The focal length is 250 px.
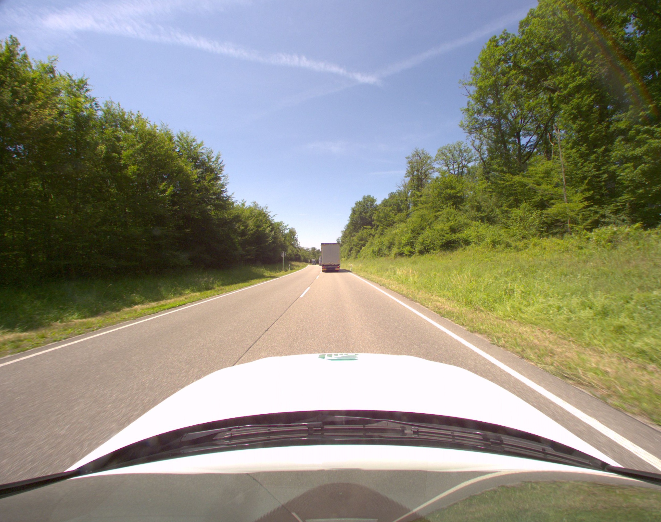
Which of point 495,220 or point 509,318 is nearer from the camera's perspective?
point 509,318

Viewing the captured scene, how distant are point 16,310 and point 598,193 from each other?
2869 centimetres

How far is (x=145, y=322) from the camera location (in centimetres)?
650

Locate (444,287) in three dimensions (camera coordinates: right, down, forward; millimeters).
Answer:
(5070, 1267, 11516)

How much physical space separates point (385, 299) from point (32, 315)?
10551 millimetres

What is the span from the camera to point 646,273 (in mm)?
6683

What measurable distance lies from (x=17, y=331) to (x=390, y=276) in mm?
19377

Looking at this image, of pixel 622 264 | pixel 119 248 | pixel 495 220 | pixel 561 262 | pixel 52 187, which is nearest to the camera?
pixel 622 264

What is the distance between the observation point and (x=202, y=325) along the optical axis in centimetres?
611

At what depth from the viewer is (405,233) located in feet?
113

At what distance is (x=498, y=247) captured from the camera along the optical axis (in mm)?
16952

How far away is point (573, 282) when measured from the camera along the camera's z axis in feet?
25.4

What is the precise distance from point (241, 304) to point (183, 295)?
18.7 feet

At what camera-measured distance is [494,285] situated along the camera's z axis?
9613mm

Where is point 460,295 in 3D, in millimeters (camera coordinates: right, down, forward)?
(4907, 1403, 9677)

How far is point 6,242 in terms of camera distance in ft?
36.1

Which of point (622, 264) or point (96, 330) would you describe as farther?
point (622, 264)

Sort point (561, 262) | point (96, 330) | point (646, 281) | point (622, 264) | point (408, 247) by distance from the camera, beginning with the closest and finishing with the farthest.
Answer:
1. point (96, 330)
2. point (646, 281)
3. point (622, 264)
4. point (561, 262)
5. point (408, 247)

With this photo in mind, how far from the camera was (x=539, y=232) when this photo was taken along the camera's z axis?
16287 millimetres

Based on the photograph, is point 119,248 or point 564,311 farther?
point 119,248

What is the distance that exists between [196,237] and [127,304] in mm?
13166

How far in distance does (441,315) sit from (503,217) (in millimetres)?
19327

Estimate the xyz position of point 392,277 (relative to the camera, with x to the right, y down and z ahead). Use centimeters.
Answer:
(464, 145, 1996)
